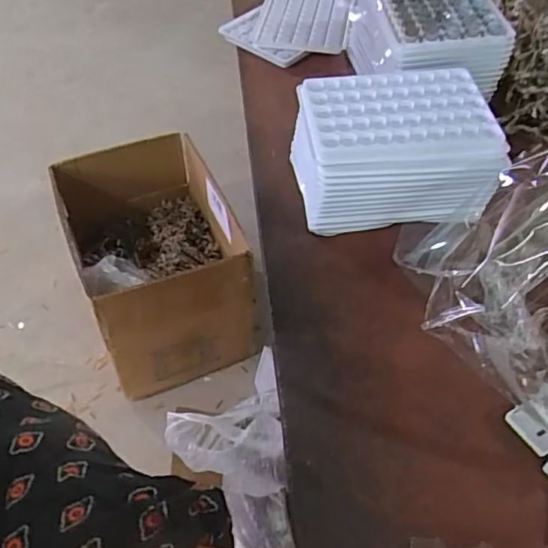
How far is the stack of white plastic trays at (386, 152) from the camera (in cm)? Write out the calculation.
Edge pixels: (289, 152), (508, 151)
Actual size: about 15.8 cm
Apparent size = sqrt((508 - 289)^2 + (152 - 151)^2) = 219 px
Focal length: about 560 px
Distance = focal length * actual size / apparent size = 560 * 15.8 / 219 = 40.4 cm
